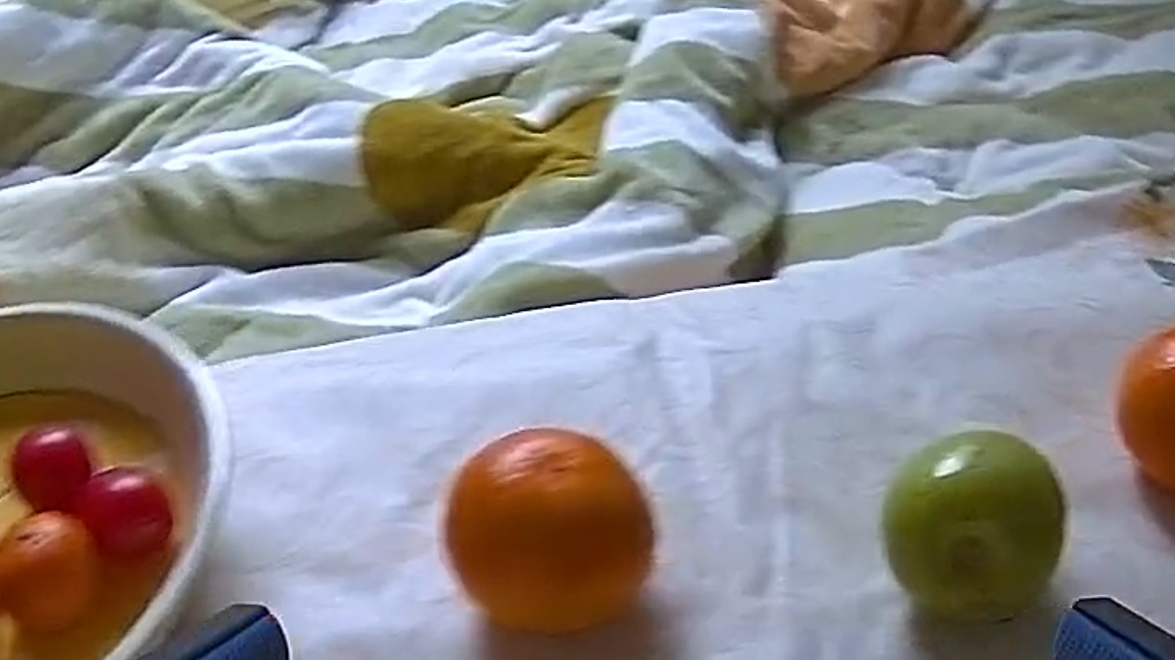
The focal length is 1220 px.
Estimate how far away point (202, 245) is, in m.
0.754
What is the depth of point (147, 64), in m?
0.893
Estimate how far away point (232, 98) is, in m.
0.856
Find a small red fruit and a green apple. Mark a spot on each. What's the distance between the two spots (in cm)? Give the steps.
Small red fruit: pixel (119, 506), depth ≈ 32.8 cm
Green apple: pixel (972, 506), depth ≈ 30.4 cm
Difference across the image ≈ 23.8 cm
Depth difference = 32.8 - 30.4 = 2.4 cm
Total distance = √(difference across the image² + depth difference²) = √(23.8² + 2.4²) = 23.9 cm
